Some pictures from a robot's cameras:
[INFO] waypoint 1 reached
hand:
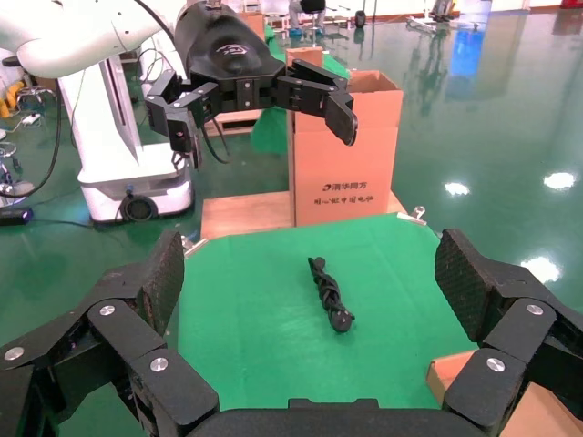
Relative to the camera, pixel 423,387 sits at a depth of 0.62 meters.
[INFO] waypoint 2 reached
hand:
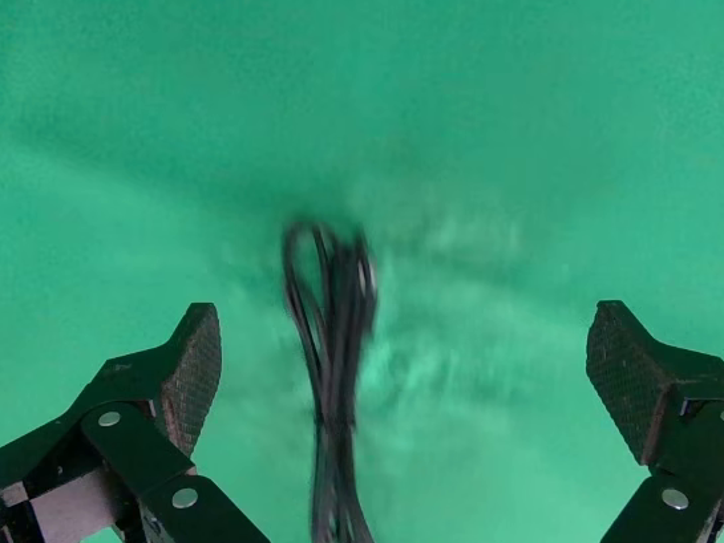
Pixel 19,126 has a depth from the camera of 0.21 meters.
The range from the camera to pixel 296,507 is 0.26 meters.
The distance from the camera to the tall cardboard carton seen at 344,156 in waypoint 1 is 1.64 meters.
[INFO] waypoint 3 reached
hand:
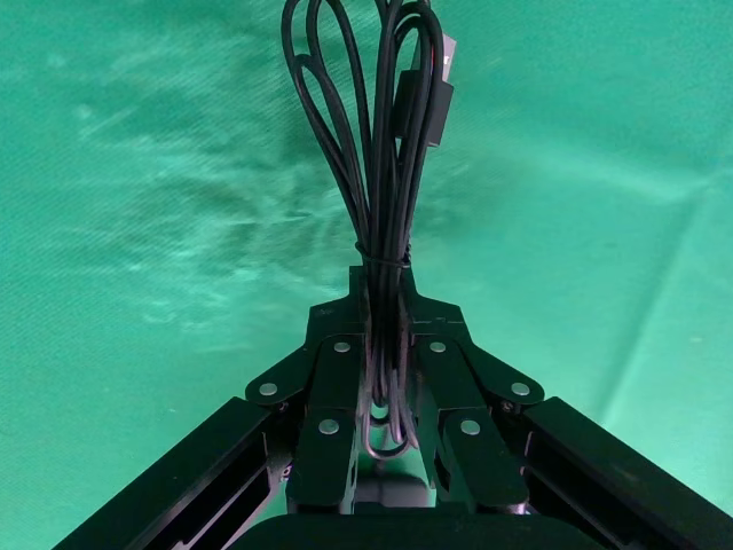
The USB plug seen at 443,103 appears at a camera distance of 0.13 meters.
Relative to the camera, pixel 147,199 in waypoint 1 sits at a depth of 2.34 meters.
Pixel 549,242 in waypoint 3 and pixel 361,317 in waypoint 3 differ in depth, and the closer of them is pixel 361,317 in waypoint 3.
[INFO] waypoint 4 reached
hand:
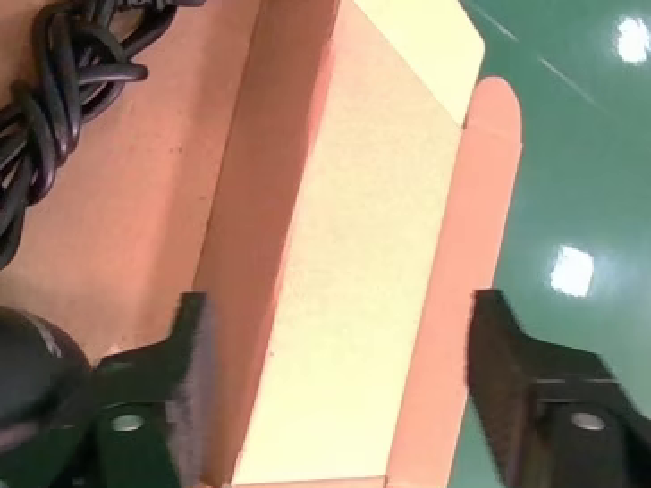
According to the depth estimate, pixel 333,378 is 0.42 meters from the camera.
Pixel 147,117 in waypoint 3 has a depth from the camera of 0.16 meters.
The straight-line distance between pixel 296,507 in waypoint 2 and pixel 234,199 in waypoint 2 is 0.14 meters.
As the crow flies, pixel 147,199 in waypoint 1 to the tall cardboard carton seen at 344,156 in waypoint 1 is 1.29 meters.
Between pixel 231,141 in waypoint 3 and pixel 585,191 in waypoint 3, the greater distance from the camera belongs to pixel 585,191 in waypoint 3.
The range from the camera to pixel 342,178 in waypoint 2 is 0.23 meters.
